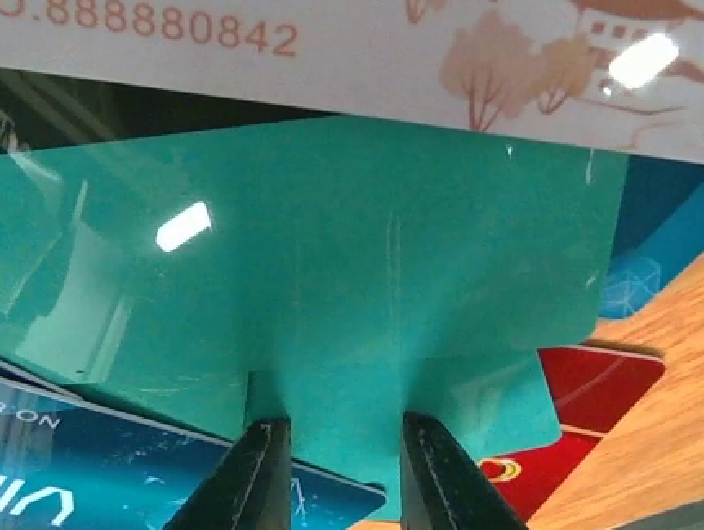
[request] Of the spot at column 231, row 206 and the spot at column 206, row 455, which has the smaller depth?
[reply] The spot at column 231, row 206
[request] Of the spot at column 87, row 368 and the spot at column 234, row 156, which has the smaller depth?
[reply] The spot at column 234, row 156
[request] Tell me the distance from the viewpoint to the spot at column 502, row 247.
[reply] Approximately 7.0 cm
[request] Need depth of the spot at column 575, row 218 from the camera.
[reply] Approximately 6.8 cm
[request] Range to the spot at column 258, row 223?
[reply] Approximately 6.5 cm
